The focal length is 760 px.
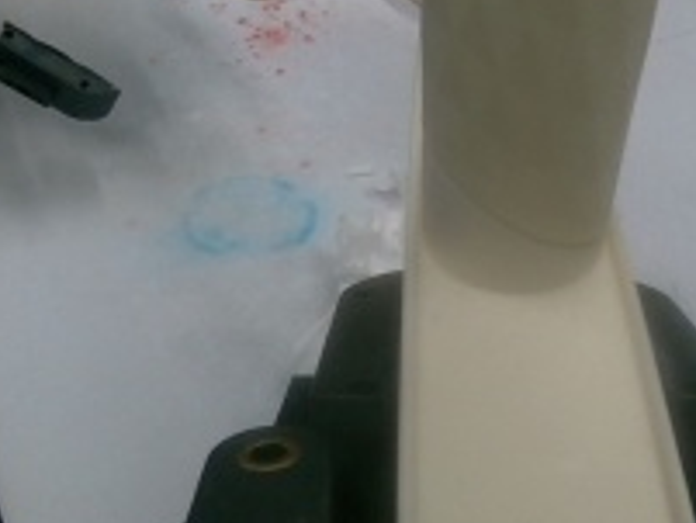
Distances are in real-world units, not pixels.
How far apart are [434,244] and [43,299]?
7.80 inches

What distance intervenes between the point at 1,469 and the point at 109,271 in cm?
7.7

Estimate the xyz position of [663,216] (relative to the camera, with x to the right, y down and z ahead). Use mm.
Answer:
(124, -18, 285)

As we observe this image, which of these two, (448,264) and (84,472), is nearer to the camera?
(448,264)

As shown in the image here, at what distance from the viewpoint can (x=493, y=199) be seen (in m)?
0.090

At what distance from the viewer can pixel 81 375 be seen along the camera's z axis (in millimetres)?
237

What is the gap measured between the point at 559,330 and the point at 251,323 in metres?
0.174

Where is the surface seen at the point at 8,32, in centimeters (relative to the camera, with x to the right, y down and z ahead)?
(-11.4, -7.7, 27.8)

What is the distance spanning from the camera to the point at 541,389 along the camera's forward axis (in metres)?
0.080

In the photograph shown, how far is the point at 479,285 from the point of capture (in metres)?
0.091

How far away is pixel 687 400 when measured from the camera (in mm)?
78

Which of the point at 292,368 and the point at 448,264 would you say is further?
the point at 292,368

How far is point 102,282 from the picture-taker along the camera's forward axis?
0.265 metres

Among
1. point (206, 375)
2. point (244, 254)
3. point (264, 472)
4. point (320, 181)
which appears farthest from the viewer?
point (320, 181)

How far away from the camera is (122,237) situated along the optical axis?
280 millimetres

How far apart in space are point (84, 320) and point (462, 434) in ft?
0.654

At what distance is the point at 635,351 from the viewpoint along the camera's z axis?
8.2 cm

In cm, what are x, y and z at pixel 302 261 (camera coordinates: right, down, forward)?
(-1.5, 0.0, 27.0)

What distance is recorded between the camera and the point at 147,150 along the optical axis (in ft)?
1.036

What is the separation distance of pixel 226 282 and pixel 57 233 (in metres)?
0.066

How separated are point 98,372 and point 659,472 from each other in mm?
197

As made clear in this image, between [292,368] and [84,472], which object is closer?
[84,472]

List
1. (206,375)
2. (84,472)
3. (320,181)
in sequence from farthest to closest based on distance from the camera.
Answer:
(320,181) → (206,375) → (84,472)
